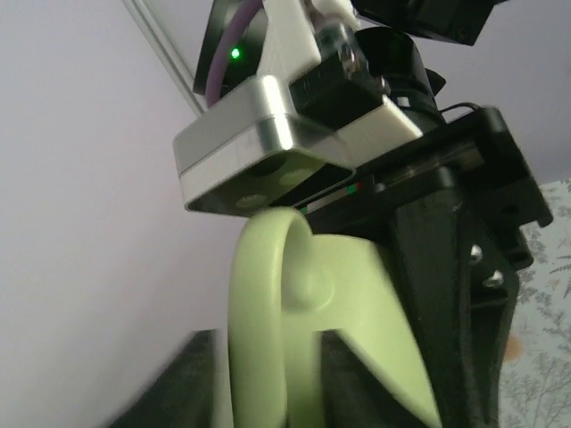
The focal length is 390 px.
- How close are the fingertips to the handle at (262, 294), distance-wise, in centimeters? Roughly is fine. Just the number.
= 2
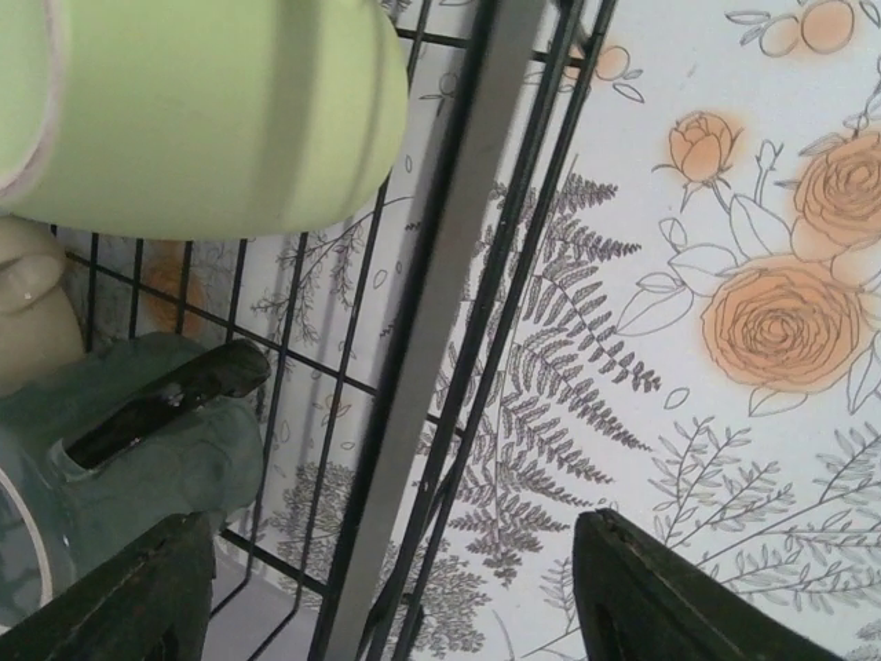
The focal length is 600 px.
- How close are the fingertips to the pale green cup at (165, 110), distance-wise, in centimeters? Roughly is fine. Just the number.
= 9
